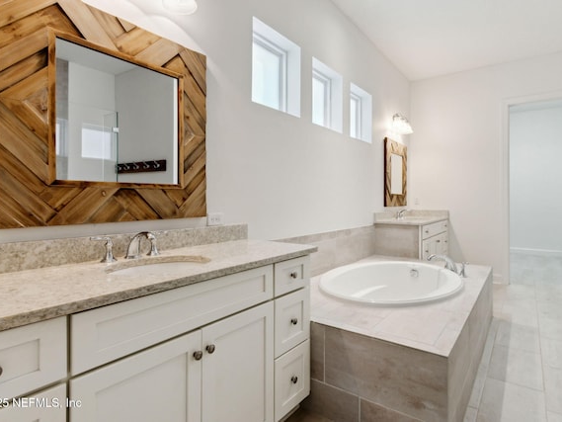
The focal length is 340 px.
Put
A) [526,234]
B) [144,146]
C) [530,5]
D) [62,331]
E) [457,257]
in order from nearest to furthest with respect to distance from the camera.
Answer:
[62,331] → [144,146] → [530,5] → [457,257] → [526,234]

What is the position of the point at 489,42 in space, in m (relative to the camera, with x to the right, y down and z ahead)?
(2.26, -1.82, 3.60)

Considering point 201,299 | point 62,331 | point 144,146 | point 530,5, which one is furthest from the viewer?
point 530,5

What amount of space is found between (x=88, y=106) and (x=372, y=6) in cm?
262

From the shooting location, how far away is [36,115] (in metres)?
1.20

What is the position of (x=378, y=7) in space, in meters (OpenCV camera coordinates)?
(0.86, -1.79, 2.95)

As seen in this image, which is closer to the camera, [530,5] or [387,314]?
[387,314]

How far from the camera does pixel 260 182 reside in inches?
85.9

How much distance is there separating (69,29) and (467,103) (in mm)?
4506

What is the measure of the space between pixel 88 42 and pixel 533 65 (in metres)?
4.68

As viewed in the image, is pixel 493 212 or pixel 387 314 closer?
pixel 387 314

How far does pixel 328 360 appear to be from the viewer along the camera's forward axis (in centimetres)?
168

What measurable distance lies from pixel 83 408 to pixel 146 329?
8.8 inches

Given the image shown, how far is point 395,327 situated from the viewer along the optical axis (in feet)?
5.50

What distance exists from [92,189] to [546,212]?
7147 mm

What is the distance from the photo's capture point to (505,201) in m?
4.11

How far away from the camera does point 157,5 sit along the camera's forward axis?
159cm

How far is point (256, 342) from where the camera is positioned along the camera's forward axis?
1.35 m

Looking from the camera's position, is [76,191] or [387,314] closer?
[76,191]

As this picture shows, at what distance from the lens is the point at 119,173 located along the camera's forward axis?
57.5 inches

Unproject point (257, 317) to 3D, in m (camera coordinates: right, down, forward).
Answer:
(-0.09, 0.43, 1.35)

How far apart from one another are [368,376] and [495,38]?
12.2 feet

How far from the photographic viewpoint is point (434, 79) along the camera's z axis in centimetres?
458
